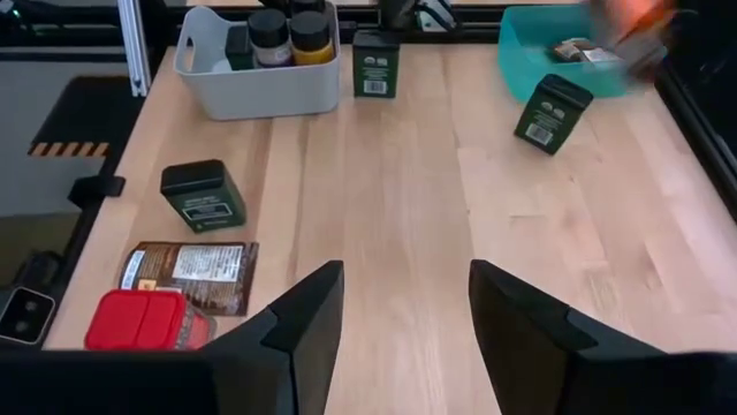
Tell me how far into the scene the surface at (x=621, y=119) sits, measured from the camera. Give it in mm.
492 mm.

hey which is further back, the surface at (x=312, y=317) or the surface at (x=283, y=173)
The surface at (x=283, y=173).

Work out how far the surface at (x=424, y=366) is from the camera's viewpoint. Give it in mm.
336 mm.

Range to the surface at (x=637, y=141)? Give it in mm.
472 mm.

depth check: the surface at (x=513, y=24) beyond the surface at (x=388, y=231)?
Yes.

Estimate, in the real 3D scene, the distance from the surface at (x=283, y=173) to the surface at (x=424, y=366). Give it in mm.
264 mm.

